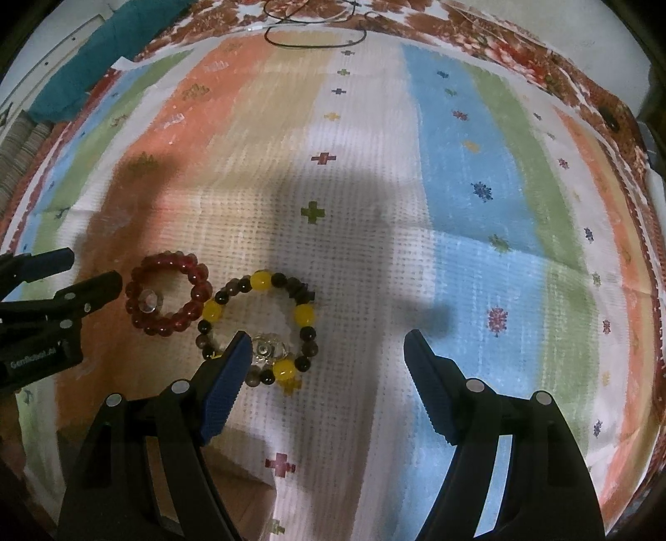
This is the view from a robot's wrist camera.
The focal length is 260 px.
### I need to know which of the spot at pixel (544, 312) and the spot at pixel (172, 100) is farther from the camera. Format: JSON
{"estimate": "spot at pixel (172, 100)"}

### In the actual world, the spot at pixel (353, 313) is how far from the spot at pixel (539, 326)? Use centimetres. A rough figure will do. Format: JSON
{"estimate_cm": 16}

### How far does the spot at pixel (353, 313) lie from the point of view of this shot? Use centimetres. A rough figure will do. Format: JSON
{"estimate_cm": 16}

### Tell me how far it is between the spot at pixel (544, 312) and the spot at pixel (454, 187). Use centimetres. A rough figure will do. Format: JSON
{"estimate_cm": 13}

